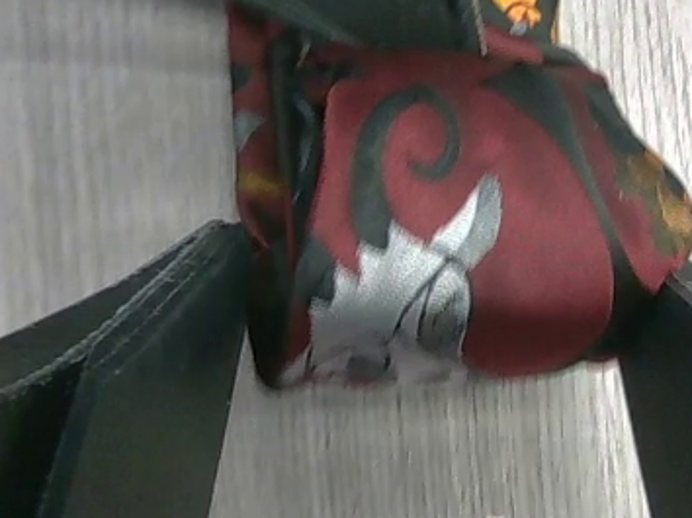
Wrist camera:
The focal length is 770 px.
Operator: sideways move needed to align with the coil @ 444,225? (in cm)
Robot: 0.3 cm right.
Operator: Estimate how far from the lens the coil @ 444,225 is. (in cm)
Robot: 10.8 cm.
